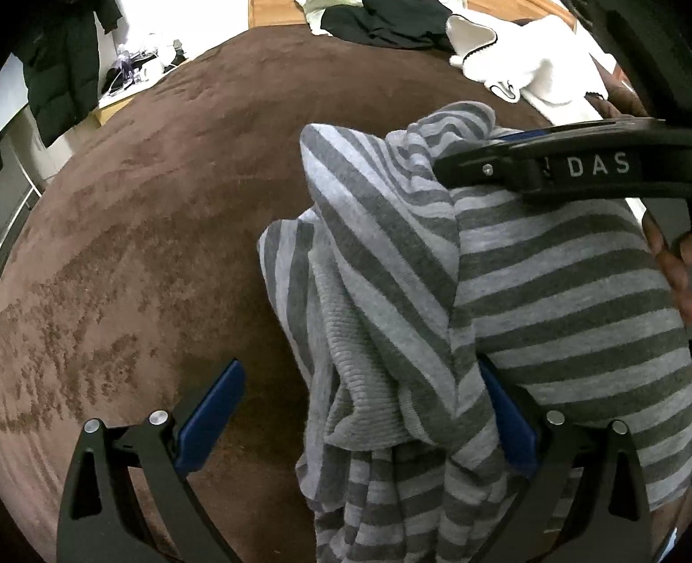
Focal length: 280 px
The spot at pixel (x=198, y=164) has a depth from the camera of 20.8 centimetres.
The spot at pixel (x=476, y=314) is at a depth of 8.9 centimetres.
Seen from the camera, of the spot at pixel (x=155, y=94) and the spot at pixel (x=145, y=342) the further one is the spot at pixel (x=155, y=94).
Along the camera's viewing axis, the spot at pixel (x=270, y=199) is 19.2 centimetres out.
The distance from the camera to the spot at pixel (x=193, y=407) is 7.1 centimetres.
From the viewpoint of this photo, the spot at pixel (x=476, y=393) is 7.6 centimetres away.
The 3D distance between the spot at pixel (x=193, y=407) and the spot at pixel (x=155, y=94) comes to 54.1 centimetres.
